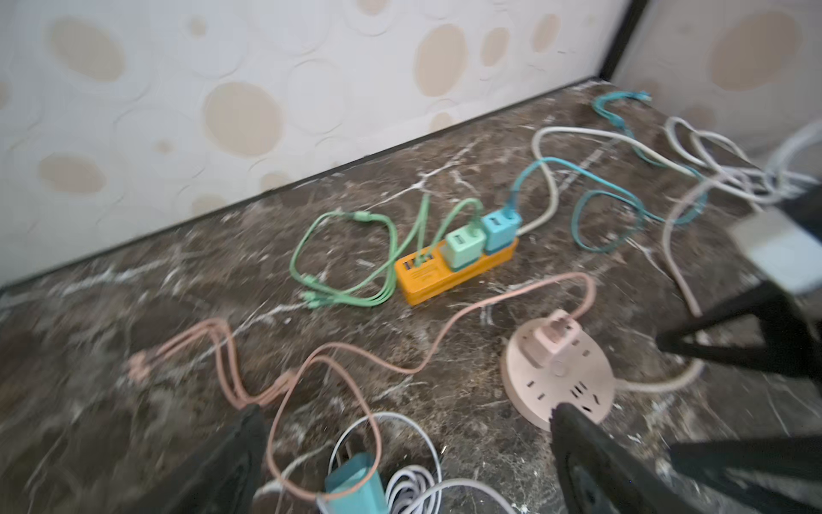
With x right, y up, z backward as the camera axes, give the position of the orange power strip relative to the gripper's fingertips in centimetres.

(2.4, 2.5, -24.8)

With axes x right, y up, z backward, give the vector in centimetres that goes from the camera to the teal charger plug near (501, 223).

(10.6, 3.6, -32.3)

